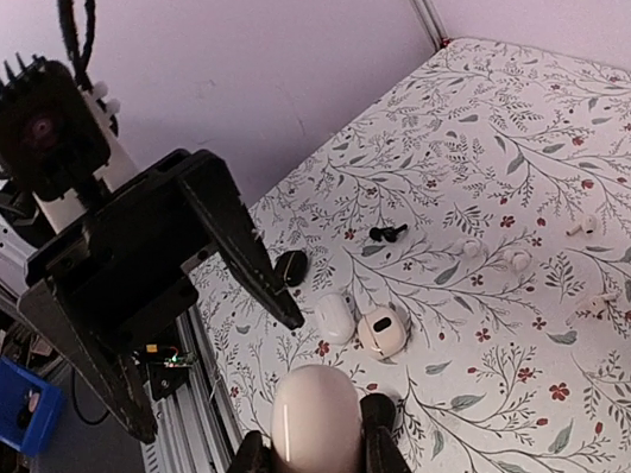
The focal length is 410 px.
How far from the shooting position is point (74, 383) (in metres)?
0.685

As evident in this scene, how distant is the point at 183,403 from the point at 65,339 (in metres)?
0.422

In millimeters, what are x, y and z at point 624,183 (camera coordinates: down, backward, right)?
(-58, -349, 335)

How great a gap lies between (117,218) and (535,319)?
0.344m

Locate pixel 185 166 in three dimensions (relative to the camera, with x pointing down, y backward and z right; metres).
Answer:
(-0.031, -0.171, -0.057)

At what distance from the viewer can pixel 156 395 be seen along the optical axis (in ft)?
1.719

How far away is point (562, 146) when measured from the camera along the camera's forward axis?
42.7cm

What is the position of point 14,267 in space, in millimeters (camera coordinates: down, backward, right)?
(59, -626, -574)

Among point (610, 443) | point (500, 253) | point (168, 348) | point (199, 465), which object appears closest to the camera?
point (610, 443)

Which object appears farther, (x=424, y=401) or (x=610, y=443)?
(x=424, y=401)

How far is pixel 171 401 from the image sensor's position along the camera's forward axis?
0.514m

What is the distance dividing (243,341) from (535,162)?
435mm

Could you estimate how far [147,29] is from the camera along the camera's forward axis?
567mm

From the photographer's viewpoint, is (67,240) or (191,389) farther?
(191,389)

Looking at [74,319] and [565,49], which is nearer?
[74,319]

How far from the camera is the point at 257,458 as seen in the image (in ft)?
0.255

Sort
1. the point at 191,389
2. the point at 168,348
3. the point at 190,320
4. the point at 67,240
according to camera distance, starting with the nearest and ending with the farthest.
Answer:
the point at 67,240 < the point at 191,389 < the point at 168,348 < the point at 190,320

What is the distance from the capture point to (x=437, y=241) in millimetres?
451

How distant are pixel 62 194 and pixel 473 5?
74.6cm

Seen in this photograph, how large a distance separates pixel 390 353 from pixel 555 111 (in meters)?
0.390

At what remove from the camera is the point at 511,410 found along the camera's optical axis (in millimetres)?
293

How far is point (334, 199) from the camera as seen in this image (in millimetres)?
604

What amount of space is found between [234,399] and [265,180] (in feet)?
1.472
